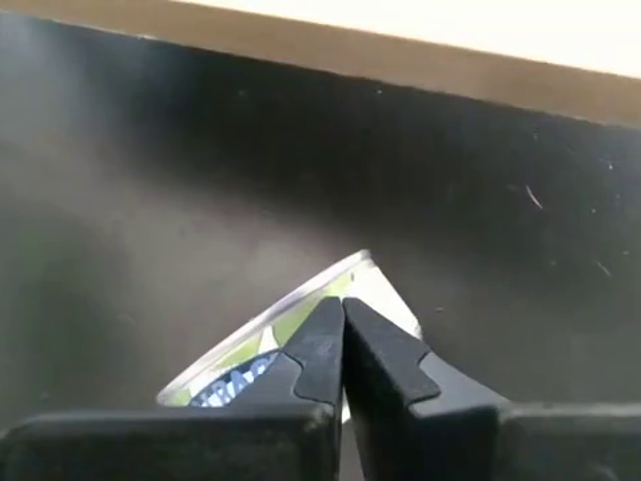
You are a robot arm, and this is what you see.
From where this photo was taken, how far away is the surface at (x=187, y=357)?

The surface at (x=187, y=357) has a depth from the camera of 19.5 centimeters.

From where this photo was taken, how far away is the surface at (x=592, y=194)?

The surface at (x=592, y=194) has a depth from the camera of 18.4 centimeters.

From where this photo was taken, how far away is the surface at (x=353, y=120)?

The surface at (x=353, y=120) has a depth from the camera of 20.0 centimeters.

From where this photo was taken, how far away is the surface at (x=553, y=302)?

The surface at (x=553, y=302) has a depth from the camera of 18.0 centimeters.

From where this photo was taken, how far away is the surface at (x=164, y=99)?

The surface at (x=164, y=99) has a depth from the camera of 21.4 centimeters.

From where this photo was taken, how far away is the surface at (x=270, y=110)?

The surface at (x=270, y=110) has a depth from the camera of 20.6 centimeters.

